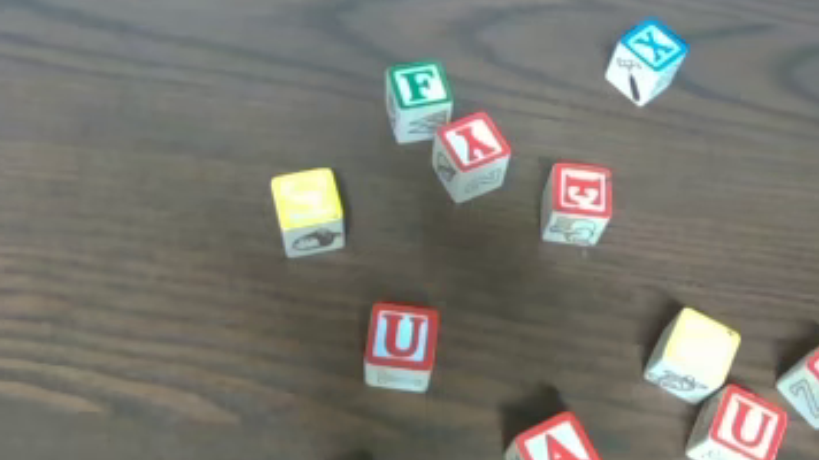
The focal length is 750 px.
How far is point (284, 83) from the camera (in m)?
0.426
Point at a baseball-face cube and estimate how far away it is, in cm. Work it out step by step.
Location: (470, 152)
Edge pixels: (435, 171), (505, 141)
Size in pixels = √((505 - 435)² + (171 - 141)²) = 76 px
Actual size ≈ 4.0 cm
Distance from the camera = focal length · actual size / size in pixels = 750 · 4.0 / 76 = 39.5 cm
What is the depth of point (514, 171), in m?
0.416
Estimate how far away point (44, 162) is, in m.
0.390
